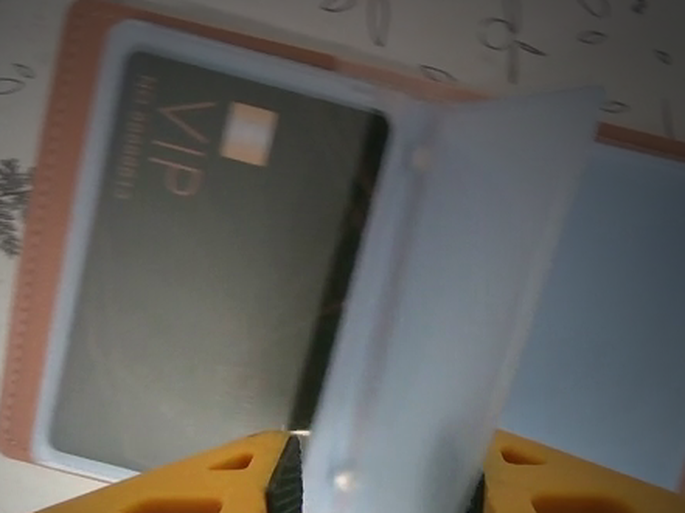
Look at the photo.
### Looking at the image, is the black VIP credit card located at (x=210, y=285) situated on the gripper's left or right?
Left.

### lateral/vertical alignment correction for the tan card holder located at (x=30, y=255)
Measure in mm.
Left by 76 mm and up by 9 mm.

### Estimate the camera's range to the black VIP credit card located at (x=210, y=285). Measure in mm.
Approximately 126 mm.

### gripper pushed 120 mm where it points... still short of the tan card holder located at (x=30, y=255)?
No.

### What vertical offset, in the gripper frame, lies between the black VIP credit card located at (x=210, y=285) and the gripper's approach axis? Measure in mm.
Up by 7 mm.

